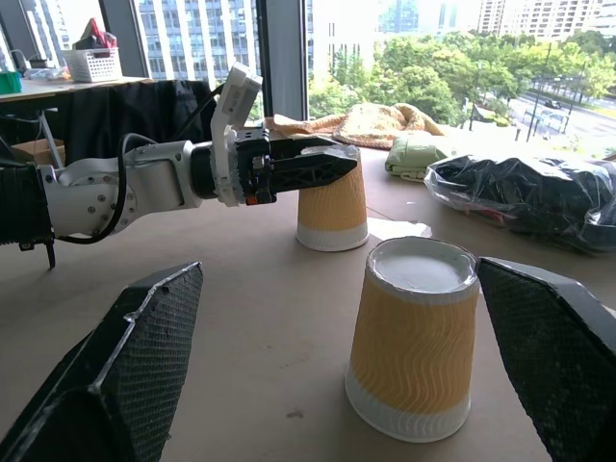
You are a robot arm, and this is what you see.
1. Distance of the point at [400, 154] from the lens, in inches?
Maybe 20.6 in.
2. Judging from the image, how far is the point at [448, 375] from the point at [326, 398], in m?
About 0.073 m apart.
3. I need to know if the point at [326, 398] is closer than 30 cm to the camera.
yes
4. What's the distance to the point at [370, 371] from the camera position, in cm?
19.6 cm from the camera.
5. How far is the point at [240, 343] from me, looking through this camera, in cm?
Roughly 25.6 cm.
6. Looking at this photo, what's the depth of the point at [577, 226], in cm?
Around 34.3 cm.
